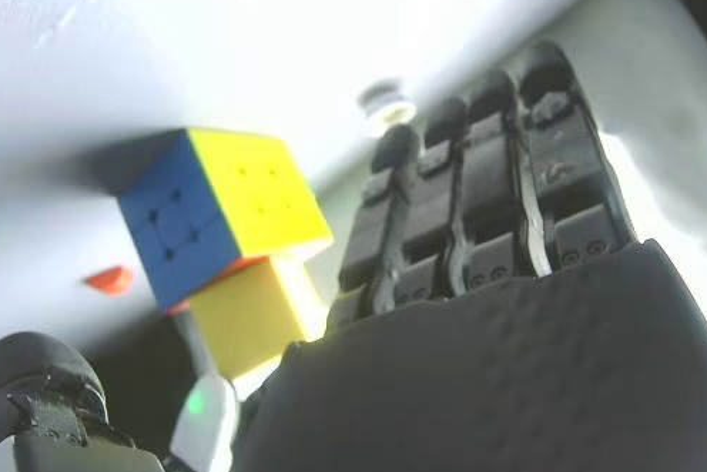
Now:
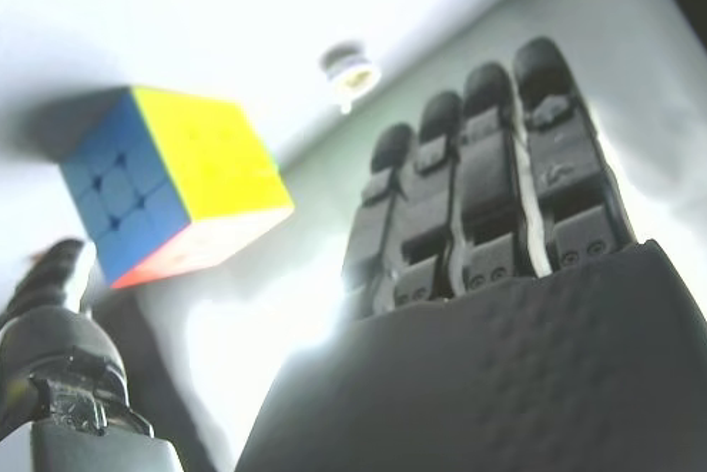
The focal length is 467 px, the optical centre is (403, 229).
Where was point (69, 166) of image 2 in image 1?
[126, 200]
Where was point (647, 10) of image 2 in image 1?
[677, 45]
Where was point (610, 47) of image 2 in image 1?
[640, 81]
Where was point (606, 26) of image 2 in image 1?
[636, 60]
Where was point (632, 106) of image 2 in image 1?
[662, 138]
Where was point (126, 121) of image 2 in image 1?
[182, 160]
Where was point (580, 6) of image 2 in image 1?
[610, 41]
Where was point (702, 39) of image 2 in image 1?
out of view
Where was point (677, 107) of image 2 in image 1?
out of view
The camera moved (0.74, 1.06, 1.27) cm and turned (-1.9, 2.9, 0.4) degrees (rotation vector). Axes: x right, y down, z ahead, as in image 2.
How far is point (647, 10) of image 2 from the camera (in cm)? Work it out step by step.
Same point in image 1: (677, 45)
Lens distortion: small
Corrected for the turn = (677, 45) rotated by (1.9, -2.9, -0.4) degrees = (648, 30)
Shift in y = 30 − 10 = 20 px
Pixels from centre = 30 − 229 = -199 px
Depth = (focal length × move down − pixels from centre × move ahead) / shift = (467 × 1.06 − (-199) × 1.27) / 20 = (495.02 − (-252.73)) / 20 = 747.75 / 20 = 37.4 cm
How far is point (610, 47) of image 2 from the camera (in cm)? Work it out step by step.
Same point in image 1: (640, 81)
Lens distortion: small
Corrected for the turn = (640, 81) rotated by (1.9, -2.9, -0.4) degrees = (612, 66)
Shift in y = 66 − 47 = 19 px
Pixels from centre = 66 − 229 = -163 px
Depth = (focal length × move down − pixels from centre × move ahead) / shift = (467 × 1.06 − (-163) × 1.27) / 19 = (495.02 − (-207.01)) / 19 = 702.03 / 19 = 36.9 cm
